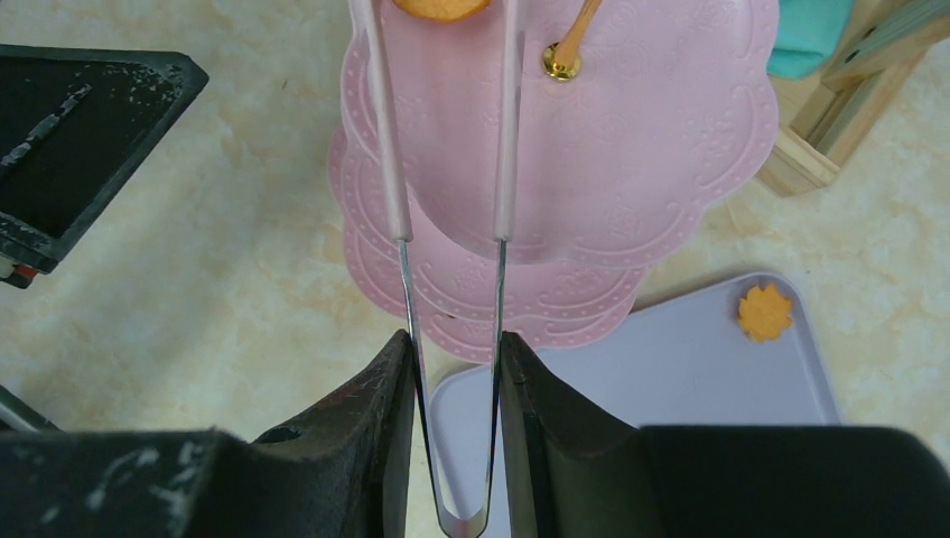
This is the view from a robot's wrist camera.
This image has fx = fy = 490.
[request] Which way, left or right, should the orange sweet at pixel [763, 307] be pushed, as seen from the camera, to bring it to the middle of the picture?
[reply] left
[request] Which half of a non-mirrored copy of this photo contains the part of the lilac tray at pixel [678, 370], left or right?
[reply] right
